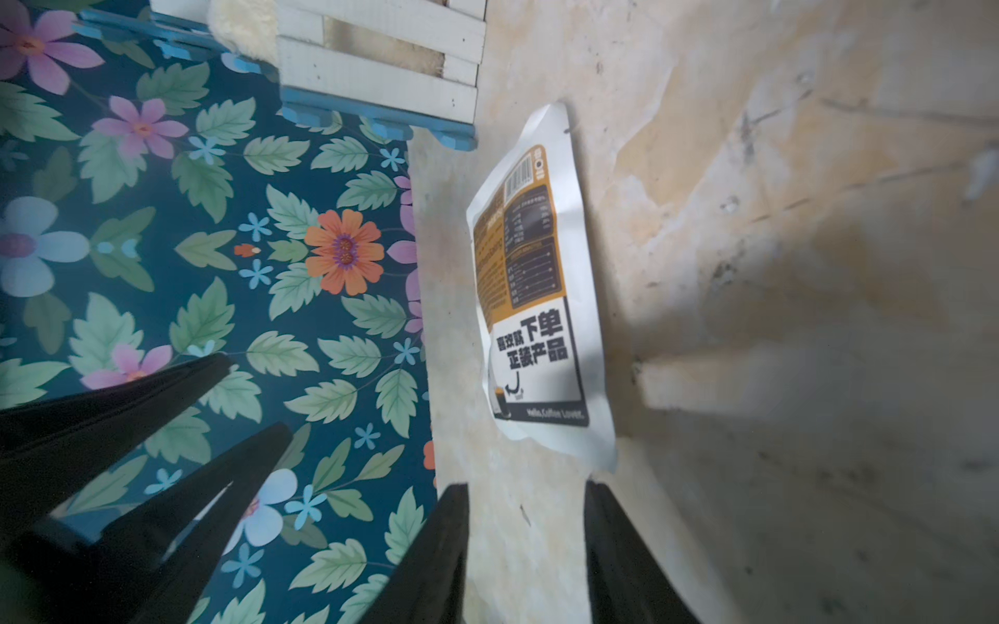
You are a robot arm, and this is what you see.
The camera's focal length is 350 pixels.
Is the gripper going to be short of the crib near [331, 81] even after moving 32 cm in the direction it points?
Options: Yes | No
No
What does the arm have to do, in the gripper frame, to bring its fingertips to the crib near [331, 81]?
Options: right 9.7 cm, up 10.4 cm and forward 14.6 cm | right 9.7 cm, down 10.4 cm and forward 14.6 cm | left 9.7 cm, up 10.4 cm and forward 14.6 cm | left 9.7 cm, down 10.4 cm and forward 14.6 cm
left 9.7 cm, up 10.4 cm and forward 14.6 cm
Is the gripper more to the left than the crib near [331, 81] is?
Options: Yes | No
No
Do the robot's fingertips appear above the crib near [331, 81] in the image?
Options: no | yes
no
